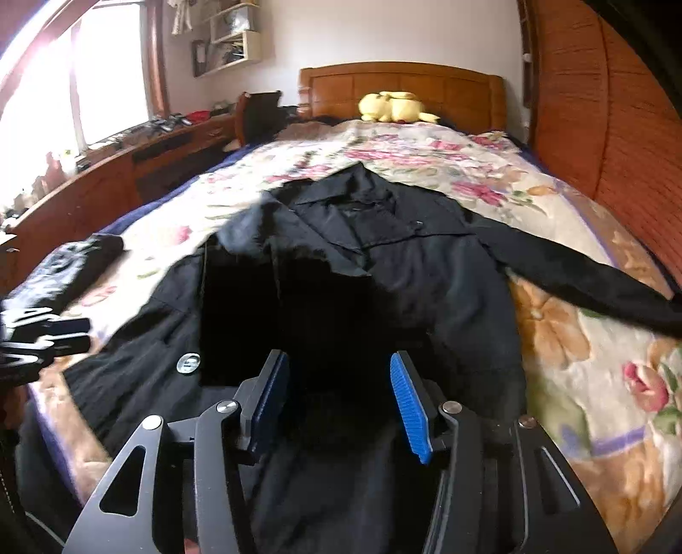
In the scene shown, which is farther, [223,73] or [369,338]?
[223,73]

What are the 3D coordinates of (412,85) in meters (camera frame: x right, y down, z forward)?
(0.480, -1.363, 1.374)

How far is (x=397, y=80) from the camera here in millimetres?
1380

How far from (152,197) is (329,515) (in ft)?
5.225

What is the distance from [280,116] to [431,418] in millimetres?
1875

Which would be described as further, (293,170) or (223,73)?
(223,73)

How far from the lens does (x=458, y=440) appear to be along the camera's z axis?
0.199ft

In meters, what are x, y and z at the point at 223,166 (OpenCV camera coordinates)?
(-0.505, -0.552, 1.040)

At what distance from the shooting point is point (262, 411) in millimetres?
76

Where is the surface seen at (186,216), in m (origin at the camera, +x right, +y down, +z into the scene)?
(-0.388, -0.194, 0.605)

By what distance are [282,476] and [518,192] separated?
0.718 m

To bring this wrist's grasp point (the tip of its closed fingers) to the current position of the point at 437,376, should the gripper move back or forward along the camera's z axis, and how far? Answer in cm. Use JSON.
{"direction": "forward", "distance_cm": 8.4}

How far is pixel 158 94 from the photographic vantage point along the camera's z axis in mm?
1086

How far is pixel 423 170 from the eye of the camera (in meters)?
0.733

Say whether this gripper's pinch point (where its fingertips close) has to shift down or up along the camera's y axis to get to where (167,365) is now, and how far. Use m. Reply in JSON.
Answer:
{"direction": "down", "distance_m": 0.036}

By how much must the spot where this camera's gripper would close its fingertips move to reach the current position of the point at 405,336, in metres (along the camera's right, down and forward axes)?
(0.059, 0.004, 0.113)

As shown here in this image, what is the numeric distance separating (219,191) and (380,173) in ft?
1.582

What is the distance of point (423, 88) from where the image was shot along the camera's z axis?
4.497 feet

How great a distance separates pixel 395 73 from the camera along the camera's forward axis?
4.448 feet

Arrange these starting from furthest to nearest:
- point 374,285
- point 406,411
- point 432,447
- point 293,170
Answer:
point 293,170
point 374,285
point 406,411
point 432,447

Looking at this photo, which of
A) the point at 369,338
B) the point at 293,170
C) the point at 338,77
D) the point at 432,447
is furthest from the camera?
the point at 338,77

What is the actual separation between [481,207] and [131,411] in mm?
663

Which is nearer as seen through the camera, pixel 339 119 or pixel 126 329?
pixel 126 329

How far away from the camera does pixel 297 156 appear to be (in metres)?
1.007

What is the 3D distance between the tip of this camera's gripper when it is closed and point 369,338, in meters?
0.106

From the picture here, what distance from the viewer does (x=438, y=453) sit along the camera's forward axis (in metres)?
0.063

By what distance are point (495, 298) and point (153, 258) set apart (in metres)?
0.574
